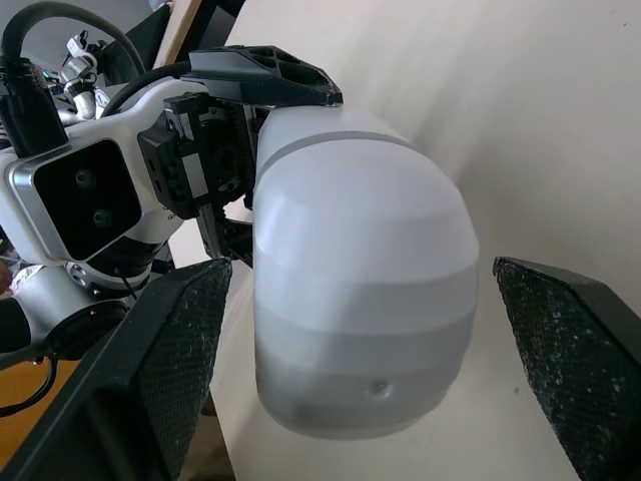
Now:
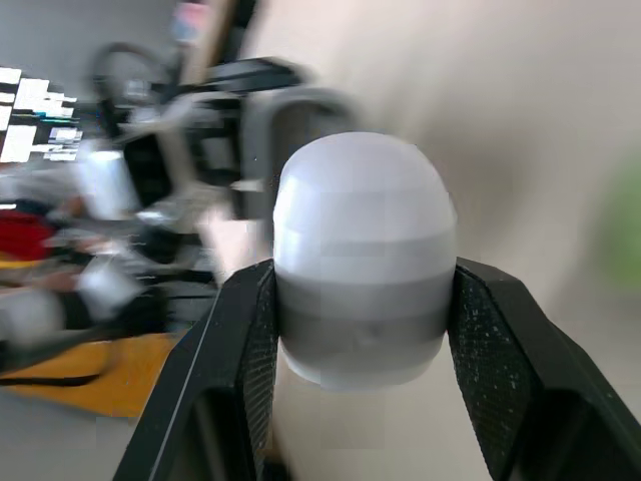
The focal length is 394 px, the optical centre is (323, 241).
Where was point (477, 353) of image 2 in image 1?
on the gripper
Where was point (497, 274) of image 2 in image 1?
on the gripper
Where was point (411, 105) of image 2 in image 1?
[424, 118]
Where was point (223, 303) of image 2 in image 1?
on the gripper
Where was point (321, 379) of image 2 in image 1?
moved
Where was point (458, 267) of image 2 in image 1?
on the gripper
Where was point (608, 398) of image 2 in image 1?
on the gripper
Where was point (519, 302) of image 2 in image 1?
on the gripper
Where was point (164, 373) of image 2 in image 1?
on the gripper
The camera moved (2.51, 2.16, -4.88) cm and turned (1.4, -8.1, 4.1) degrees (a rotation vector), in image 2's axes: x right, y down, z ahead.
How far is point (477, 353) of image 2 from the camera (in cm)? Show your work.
In image 1: it moves with the camera, so can't triangulate
Estimated depth ≈ 7.5 cm
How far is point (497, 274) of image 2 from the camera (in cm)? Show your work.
In image 1: it moves with the camera, so can't triangulate
Estimated depth ≈ 8.0 cm
